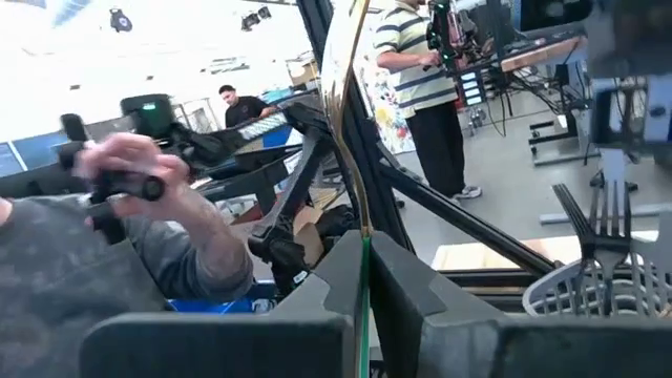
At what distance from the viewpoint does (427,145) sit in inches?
86.87

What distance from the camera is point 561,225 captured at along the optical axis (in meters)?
1.855

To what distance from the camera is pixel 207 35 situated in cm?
421.1

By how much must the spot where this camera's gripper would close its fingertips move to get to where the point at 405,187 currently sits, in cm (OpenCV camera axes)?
(8.4, -1.9, 34.2)

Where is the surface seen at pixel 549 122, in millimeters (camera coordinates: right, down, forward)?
(1989, -603, 3132)

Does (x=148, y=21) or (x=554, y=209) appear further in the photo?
(x=148, y=21)

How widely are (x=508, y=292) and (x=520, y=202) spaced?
2044 mm

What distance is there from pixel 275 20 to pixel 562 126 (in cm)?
360.3

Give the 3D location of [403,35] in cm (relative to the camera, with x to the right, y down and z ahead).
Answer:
(40.0, -87.7, 196.0)

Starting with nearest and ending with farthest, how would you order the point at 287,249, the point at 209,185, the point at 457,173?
the point at 287,249 < the point at 209,185 < the point at 457,173

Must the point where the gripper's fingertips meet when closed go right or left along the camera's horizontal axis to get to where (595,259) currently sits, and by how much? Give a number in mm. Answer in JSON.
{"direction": "right", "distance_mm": 190}

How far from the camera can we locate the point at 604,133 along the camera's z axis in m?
0.198

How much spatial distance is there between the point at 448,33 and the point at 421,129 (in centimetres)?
58.4

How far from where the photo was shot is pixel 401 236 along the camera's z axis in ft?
1.596

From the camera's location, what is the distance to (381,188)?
46.3 cm

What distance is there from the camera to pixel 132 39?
3888 millimetres

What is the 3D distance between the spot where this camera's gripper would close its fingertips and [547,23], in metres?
0.189

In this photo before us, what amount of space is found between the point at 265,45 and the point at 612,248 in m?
4.765

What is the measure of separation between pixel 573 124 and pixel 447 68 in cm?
161.6

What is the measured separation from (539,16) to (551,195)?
2347 mm

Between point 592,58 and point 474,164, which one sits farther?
point 474,164

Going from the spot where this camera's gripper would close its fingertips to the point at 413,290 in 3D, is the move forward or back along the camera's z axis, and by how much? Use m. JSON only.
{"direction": "back", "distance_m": 0.042}

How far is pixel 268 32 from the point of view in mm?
4489

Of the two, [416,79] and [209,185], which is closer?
[209,185]

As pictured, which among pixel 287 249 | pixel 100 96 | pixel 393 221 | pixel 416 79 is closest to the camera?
pixel 393 221

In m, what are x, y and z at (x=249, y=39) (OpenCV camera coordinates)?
(-1.096, -1.918, 4.408)

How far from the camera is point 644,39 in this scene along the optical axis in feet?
0.542
